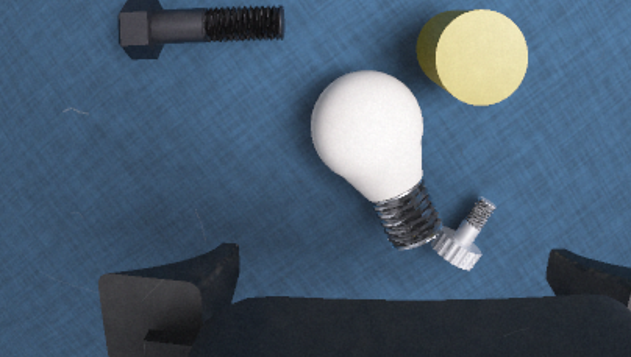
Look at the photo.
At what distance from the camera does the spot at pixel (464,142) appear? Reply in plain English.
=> 257 mm, roughly.
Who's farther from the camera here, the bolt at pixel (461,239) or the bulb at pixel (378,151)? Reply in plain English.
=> The bolt.
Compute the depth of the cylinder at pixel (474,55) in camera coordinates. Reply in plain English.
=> I'd estimate 195 mm.
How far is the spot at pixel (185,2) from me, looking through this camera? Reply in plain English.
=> That's 243 mm.
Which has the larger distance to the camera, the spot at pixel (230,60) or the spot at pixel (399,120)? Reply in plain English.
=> I think the spot at pixel (230,60).
